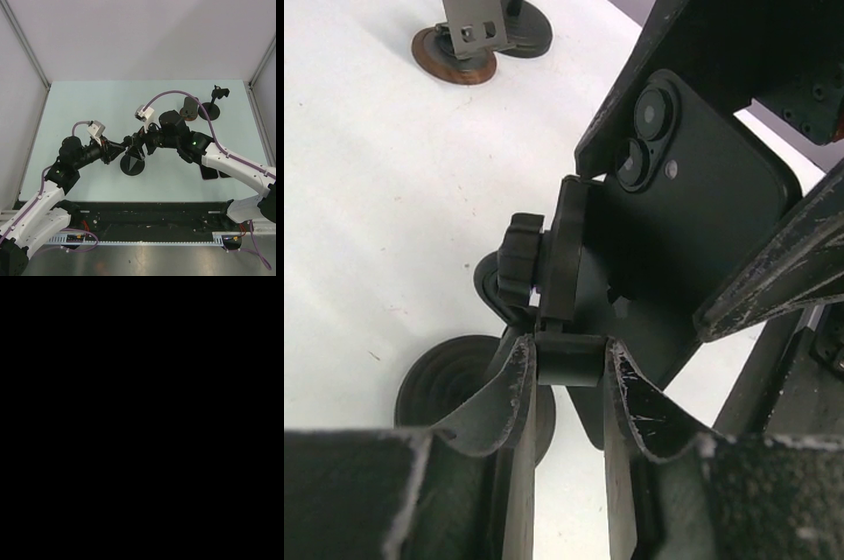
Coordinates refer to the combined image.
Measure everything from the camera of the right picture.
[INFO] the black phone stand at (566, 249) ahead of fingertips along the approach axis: 2.9 cm
